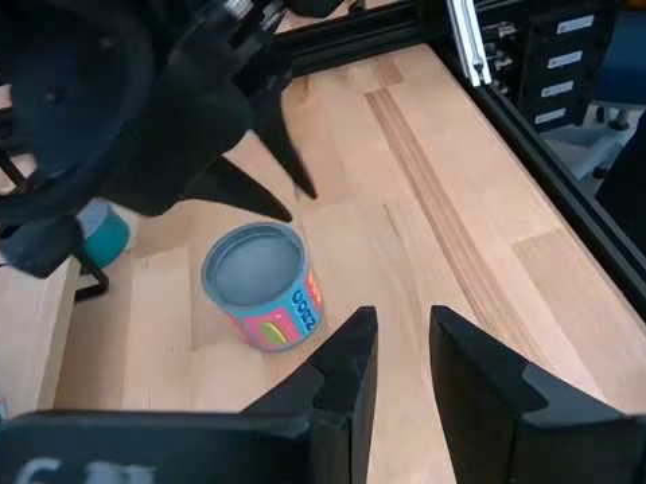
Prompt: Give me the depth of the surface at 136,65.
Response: Approx. 5.5 inches.

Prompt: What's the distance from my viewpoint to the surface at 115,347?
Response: Approx. 12.5 inches.

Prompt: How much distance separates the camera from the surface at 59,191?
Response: Approx. 5.3 inches.

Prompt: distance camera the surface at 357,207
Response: Approx. 14.0 inches.

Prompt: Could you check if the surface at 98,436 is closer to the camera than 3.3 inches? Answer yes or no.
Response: Yes.

